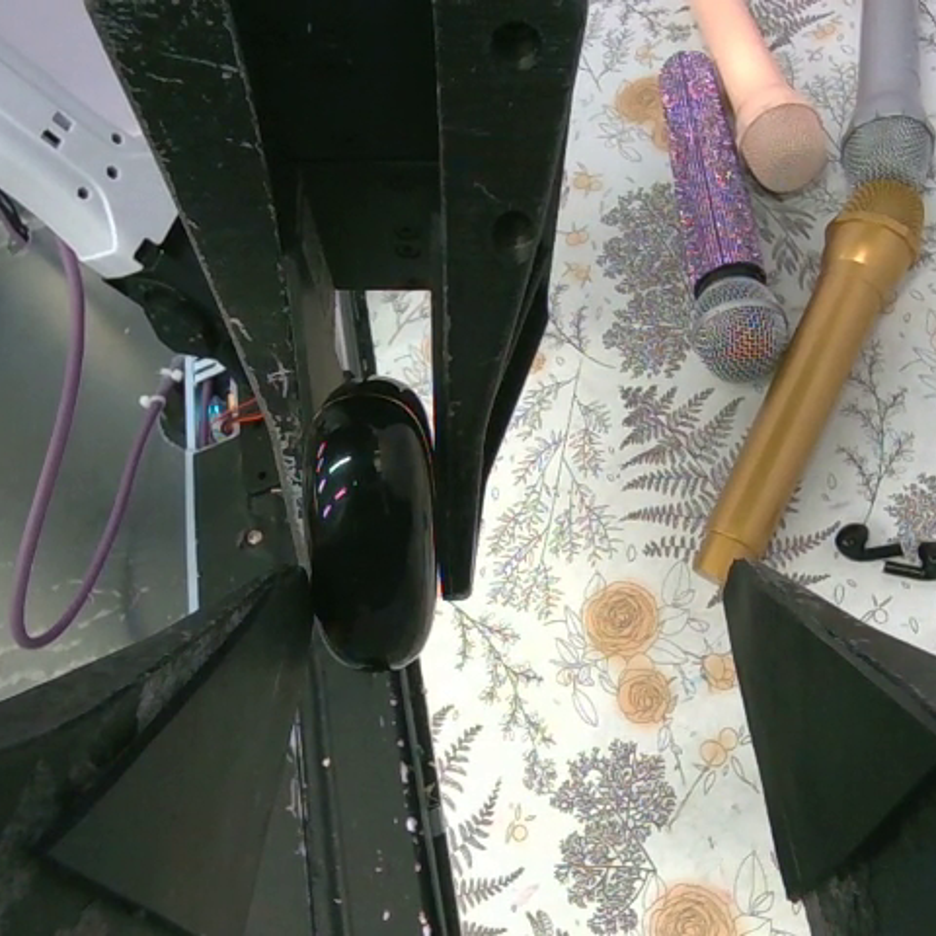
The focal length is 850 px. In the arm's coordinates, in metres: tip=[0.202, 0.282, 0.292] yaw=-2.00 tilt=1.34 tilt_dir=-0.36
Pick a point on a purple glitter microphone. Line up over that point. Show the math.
Purple glitter microphone: pixel (741, 326)
Spot straight below the gripper: (713, 773)
Offset right in the image ≈ 0.040 m
Offset up in the image ≈ 0.210 m
Image right, in the arm's axes = (cos(yaw), sin(yaw)) = (cos(-2.00), sin(-2.00)) = (-0.416, -0.909)
Image up, in the arm's axes = (-sin(yaw), cos(yaw)) = (0.909, -0.416)
Move = offset right × image right + offset up × image up = 0.040 × (-0.416, -0.909) + 0.210 × (0.909, -0.416) = (0.174, -0.124) m
New position = tip + move = (0.202, 0.282) + (0.174, -0.124) = (0.376, 0.158) m
Distance to move = √(0.174² + (-0.124)²) = 0.214 m
Lined up already (within 0.02 m)? 0.214 ≥ 0.02, so no
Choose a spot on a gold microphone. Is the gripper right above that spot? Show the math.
Gold microphone: pixel (874, 234)
Spot straight below the gripper: (713, 773)
Offset right in the image ≈ 0.113 m
Offset up in the image ≈ 0.254 m
Image right, in the arm's axes = (cos(yaw), sin(yaw)) = (cos(-2.00), sin(-2.00)) = (-0.416, -0.909)
Image up, in the arm's axes = (-sin(yaw), cos(yaw)) = (0.909, -0.416)
Move = offset right × image right + offset up × image up = 0.113 × (-0.416, -0.909) + 0.254 × (0.909, -0.416) = (0.184, -0.208) m
New position = tip + move = (0.202, 0.282) + (0.184, -0.208) = (0.386, 0.074) m
Distance to move = √(0.184² + (-0.208)²) = 0.278 m
Lined up (within 0.02 m)? 0.278 ≥ 0.02, so no
